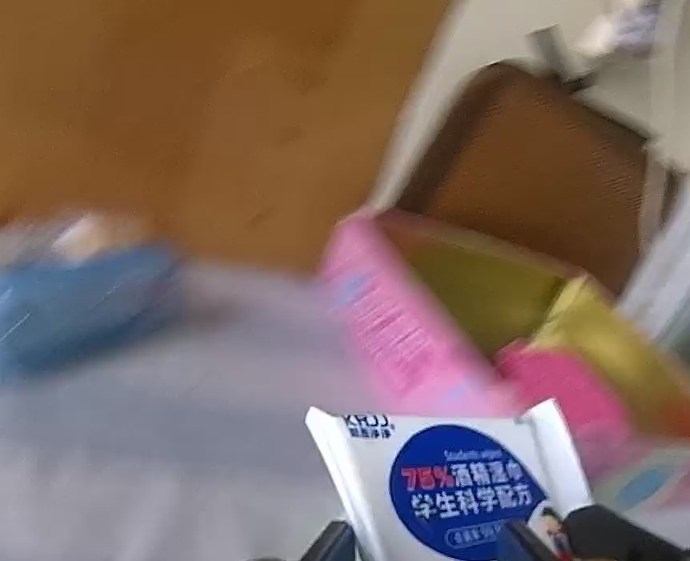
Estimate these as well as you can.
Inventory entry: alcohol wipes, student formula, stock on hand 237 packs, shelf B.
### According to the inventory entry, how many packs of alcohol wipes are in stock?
There are 237 packs in stock.

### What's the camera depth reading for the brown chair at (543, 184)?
Approx. 579 mm.

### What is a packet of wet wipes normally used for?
Cleaning hands or surfaces

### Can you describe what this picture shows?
A gripper at the bottom edge is at a white packet with a blue circle, with an open pink box, a blue item, a pale surface and brown shapes blurred behind it.

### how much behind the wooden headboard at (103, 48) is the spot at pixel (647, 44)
Approx. 88 mm.

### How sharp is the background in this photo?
The background is strongly blurred.

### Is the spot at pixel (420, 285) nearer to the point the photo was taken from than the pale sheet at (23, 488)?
No.

